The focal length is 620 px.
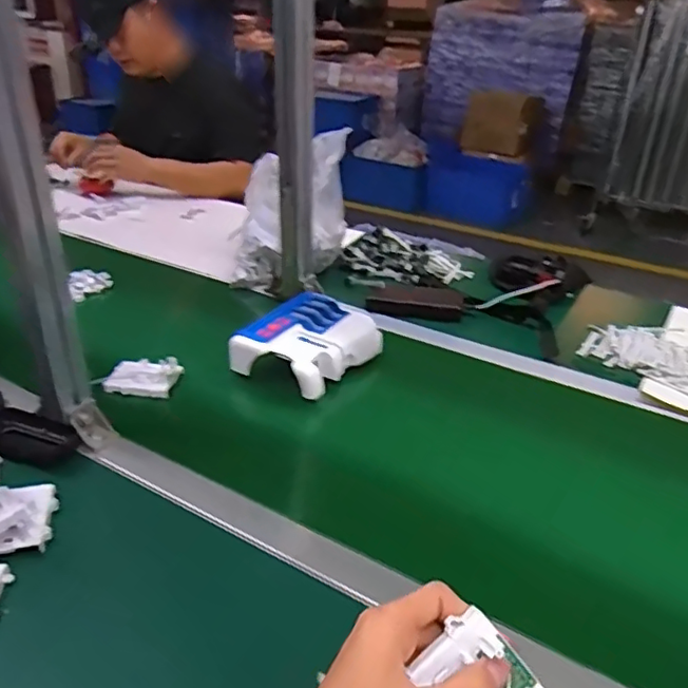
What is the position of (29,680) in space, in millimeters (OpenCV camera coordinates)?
(-246, 263, 487)

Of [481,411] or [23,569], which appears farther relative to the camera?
[481,411]

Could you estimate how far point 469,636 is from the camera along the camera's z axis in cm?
32.4

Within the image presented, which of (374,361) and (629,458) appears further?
(374,361)

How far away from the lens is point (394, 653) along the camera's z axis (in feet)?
1.01

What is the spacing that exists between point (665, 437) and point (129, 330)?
3.615 feet

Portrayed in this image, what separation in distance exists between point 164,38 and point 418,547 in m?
1.23

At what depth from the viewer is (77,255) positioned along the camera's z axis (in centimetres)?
119.3

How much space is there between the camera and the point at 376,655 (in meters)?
0.31

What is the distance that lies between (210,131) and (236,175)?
0.12 meters

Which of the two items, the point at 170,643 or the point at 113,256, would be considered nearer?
the point at 170,643

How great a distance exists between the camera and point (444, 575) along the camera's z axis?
0.78 m

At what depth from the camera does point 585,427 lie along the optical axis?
0.76m

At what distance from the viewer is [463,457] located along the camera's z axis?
0.82 m

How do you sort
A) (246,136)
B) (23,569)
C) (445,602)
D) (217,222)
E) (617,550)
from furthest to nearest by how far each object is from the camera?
(246,136) > (217,222) > (617,550) > (23,569) > (445,602)

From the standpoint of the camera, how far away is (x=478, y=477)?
2.647 feet

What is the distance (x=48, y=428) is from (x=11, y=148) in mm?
300

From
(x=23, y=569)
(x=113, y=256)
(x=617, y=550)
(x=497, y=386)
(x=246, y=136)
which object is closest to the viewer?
(x=23, y=569)

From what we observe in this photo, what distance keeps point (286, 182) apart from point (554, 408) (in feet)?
1.59

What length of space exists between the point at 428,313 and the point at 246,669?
22.38 inches

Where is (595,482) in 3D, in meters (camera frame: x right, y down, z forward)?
(0.299, 0.165, 0.740)

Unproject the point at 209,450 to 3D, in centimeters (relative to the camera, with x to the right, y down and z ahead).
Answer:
(-19.2, 15.2, 89.0)

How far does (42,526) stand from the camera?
570 mm
